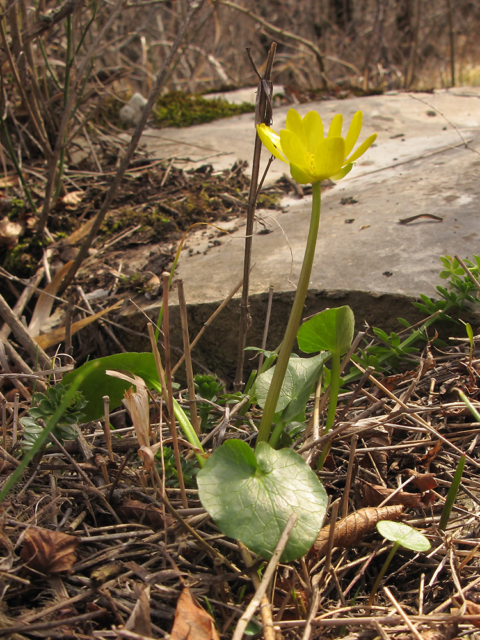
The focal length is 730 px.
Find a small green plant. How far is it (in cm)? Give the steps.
Location: (267, 467)
Edges: (258, 550), (315, 112)
Size in pixels = sqrt((315 - 258)**2 + (550 - 112)**2) = 442 px
Real size ~ 12.6 cm
Distance = focal length * real size / size in pixels = 730 * 12.6 / 442 = 20.8 cm
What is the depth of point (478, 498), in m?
0.25
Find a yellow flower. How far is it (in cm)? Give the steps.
Location: (315, 146)
Edges: (260, 139), (367, 148)
Size in pixels = sqrt((367 - 260)**2 + (148 - 139)**2) = 107 px
Real size ~ 3.1 cm
Distance = focal length * real size / size in pixels = 730 * 3.1 / 107 = 21.1 cm
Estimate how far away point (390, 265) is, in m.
0.35
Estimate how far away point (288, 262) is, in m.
0.37
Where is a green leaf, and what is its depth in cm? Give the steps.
Location: (263, 497)
Edges: (207, 463), (318, 530)
Size in pixels = sqrt((318 - 207)**2 + (530 - 463)**2) = 130 px
Real size ~ 3.6 cm
Distance = focal length * real size / size in pixels = 730 * 3.6 / 130 = 20.2 cm
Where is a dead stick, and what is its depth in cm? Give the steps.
Location: (252, 206)
Edges: (237, 388), (272, 45)
Size in pixels = sqrt((272 - 237)**2 + (388 - 45)**2) = 345 px
Real size ~ 12.8 cm
Distance = focal length * real size / size in pixels = 730 * 12.8 / 345 = 27.1 cm
